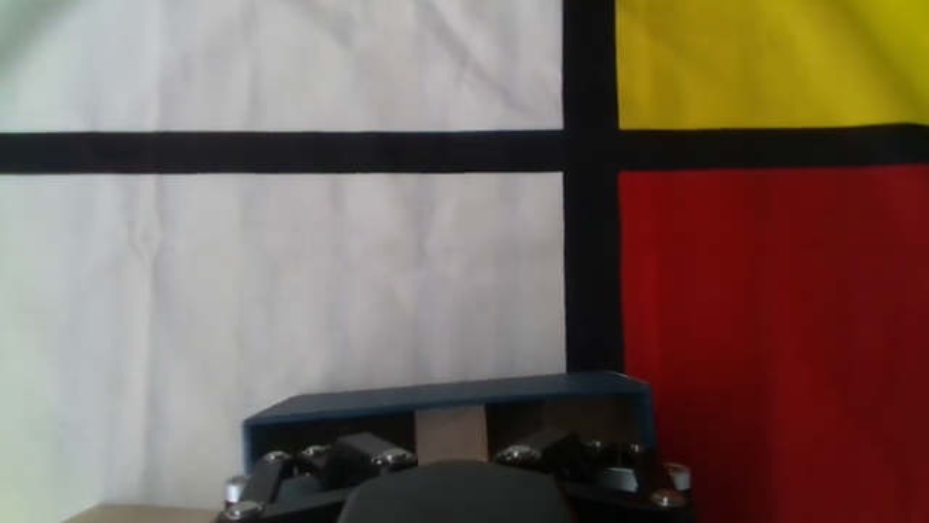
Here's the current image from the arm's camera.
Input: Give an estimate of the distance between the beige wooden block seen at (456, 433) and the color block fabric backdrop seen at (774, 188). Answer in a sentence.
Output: The distance separating the beige wooden block seen at (456, 433) and the color block fabric backdrop seen at (774, 188) is roughly 7.5 inches.
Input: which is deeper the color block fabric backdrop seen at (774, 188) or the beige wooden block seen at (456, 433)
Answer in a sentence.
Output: Looking at the color block fabric backdrop seen at (774, 188) and the beige wooden block seen at (456, 433), the one further back is the color block fabric backdrop.
